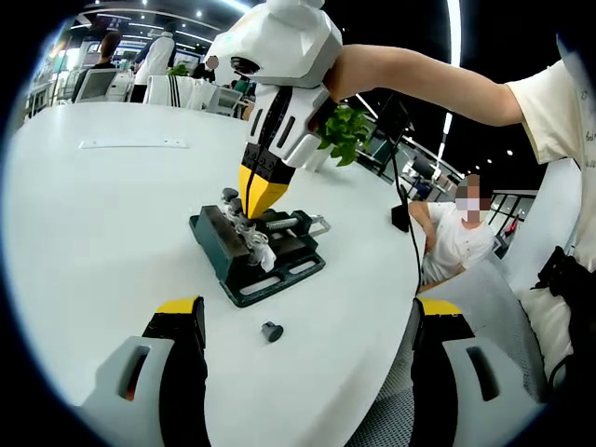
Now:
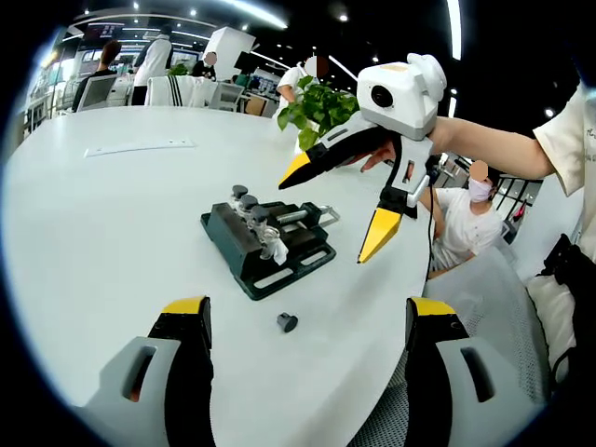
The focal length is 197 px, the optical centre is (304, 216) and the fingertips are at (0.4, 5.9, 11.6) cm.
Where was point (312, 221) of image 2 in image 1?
[302, 229]
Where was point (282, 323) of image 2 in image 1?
[267, 332]
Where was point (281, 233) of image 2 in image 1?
[270, 239]
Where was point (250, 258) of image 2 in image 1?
[237, 263]
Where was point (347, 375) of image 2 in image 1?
[341, 386]
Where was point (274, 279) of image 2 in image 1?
[260, 287]
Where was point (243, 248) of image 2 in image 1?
[230, 252]
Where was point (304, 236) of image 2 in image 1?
[293, 244]
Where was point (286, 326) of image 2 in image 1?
[270, 336]
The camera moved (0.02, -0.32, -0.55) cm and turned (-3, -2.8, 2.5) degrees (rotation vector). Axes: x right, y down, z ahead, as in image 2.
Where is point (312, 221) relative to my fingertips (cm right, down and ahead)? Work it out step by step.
Match in image 1: (302, 229)
Lens distortion: small
Without the rotation = (302, 229) rotated by (3, 2.8, -2.5) degrees = (312, 219)
Disparity in y = 219 − 221 = -2 px, too small to triangulate
Depth ≈ 28.8 cm
Right of the camera = (x − centre x) × depth ÷ focal length = (312 − 304) × 28.8 ÷ 197 = 1.2 cm
Down from the camera = (y − centre y) × depth ÷ focal length = (221 − 216) × 28.8 ÷ 197 = 0.7 cm
Offset = (right, down, depth) − fingertips = (1.2, 0.7, 28.8) − (0.4, 5.9, 11.6) = (0.8, -5.2, 17.2) cm
Would the fingertips close on that exact spot? no
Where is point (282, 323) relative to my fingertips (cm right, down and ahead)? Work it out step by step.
Match in image 1: (267, 332)
Lens distortion: too large to triangulate
Depth ≈ 16.0 cm
Right of the camera ≈ -2.0 cm
Down from the camera ≈ 9.8 cm
Offset = (right, down, depth) − fingertips = (-2.0, 9.8, 16.0) − (0.4, 5.9, 11.6) = (-2.4, 3.9, 4.4) cm
Would the fingertips close on that exact spot? no
